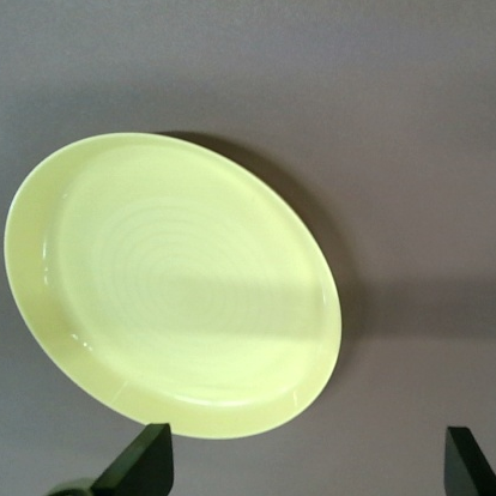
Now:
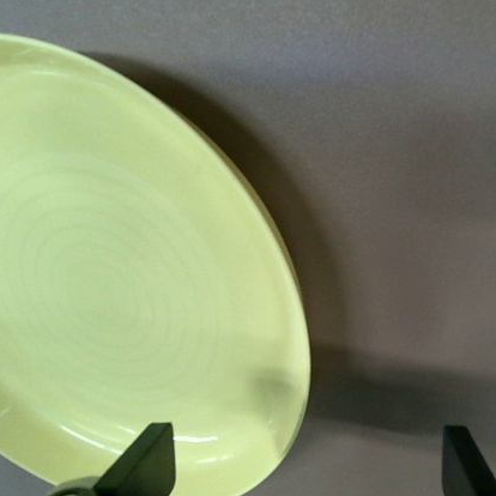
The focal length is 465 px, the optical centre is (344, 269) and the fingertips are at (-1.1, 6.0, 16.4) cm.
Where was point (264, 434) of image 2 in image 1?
[310, 368]
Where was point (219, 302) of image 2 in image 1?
[271, 278]
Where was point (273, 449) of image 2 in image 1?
[318, 377]
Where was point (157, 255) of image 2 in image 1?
[223, 255]
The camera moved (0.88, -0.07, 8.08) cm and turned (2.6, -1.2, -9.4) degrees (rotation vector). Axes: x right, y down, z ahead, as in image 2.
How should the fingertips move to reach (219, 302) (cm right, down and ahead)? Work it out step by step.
In image 1: (271, 278)
Lens distortion: small
Without the rotation = (271, 278) rotated by (-2.6, 1.2, 9.4) degrees = (279, 288)
Shift in x = 279 − 219 = 60 px
Pixels from centre = 279 − 344 = -65 px
Depth = (focal length × move right − pixels from centre × move ahead) ÷ shift = (465 × 0.88 − (-65) × 8.08) ÷ 60 = (409.2 − (-525.2)) ÷ 60 = 934.4 ÷ 60 = 15.6 cm
Right of the camera = (x − centre x) × depth ÷ focal length = (219 − 344) × 15.6 ÷ 465 = -4.2 cm
Down from the camera = (y − centre y) × depth ÷ focal length = (302 − 269) × 15.6 ÷ 465 = 1.1 cm
From the fingertips = (right, down, depth) − fingertips = (-4.2, 1.1, 15.6) − (-1.1, 6.0, 16.4) = (-3.1, -4.9, -0.8) cm
Would the fingertips close on that exact spot? no
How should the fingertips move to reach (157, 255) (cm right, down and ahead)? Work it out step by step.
In image 1: (223, 255)
Lens distortion: small
Without the rotation = (223, 255) rotated by (-2.6, 1.2, 9.4) degrees = (236, 257)
Shift in x = 236 − 157 = 79 px
Pixels from centre = 236 − 344 = -108 px
Depth = (focal length × move right − pixels from centre × move ahead) ÷ shift = (465 × 0.88 − (-108) × 8.08) ÷ 79 = (409.2 − (-872.64)) ÷ 79 = 1281.84 ÷ 79 = 16.2 cm
Right of the camera = (x − centre x) × depth ÷ focal length = (157 − 344) × 16.2 ÷ 465 = -6.5 cm
Down from the camera = (y − centre y) × depth ÷ focal length = (255 − 269) × 16.2 ÷ 465 = -0.5 cm
From the fingertips = (right, down, depth) − fingertips = (-6.5, -0.5, 16.2) − (-1.1, 6.0, 16.4) = (-5.4, -6.5, -0.2) cm
Would the fingertips close on that exact spot? no
